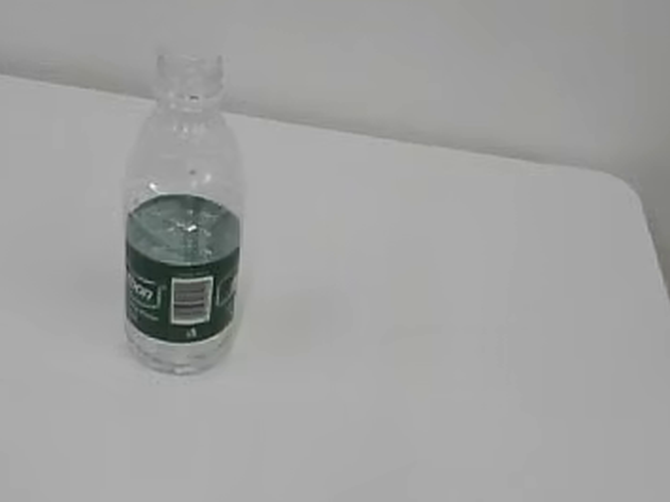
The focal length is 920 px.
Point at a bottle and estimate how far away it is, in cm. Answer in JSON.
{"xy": [184, 189], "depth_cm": 43.6}
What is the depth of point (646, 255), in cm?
65.1
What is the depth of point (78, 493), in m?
0.441
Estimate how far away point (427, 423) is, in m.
0.504
